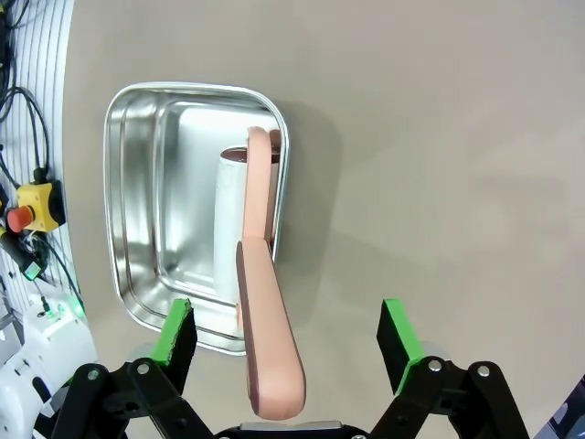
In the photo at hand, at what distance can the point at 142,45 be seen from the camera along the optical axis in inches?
8.73

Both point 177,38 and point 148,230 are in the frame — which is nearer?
point 177,38

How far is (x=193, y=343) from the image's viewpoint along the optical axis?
0.410 ft

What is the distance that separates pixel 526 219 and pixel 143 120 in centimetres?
29.3

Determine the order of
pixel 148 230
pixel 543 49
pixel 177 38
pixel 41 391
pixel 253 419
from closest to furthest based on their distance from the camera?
1. pixel 543 49
2. pixel 177 38
3. pixel 148 230
4. pixel 253 419
5. pixel 41 391

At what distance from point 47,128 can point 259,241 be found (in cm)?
50.7

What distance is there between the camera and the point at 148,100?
7.96 inches

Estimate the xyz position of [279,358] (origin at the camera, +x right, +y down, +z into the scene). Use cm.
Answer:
(-0.5, 4.5, 10.6)

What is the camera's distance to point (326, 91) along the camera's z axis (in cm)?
21.0

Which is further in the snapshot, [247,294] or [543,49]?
[543,49]

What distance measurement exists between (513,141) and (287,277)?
0.201 metres

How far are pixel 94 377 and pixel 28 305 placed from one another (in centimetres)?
83.1

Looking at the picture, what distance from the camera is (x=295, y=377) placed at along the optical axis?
0.317 ft

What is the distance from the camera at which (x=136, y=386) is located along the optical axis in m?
0.083

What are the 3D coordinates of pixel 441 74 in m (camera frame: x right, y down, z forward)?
(0.098, -0.100, 0.189)

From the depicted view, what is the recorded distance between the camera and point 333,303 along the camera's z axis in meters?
0.263

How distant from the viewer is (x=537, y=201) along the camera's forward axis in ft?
0.656

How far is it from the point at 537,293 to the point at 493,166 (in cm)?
12.0

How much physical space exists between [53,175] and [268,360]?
562mm

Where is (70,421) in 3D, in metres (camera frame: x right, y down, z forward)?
(-0.062, 0.054, 0.065)

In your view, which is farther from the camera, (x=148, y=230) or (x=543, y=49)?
(x=148, y=230)

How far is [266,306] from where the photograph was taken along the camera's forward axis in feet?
0.434

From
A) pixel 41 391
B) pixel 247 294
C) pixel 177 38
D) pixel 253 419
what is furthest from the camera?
pixel 41 391
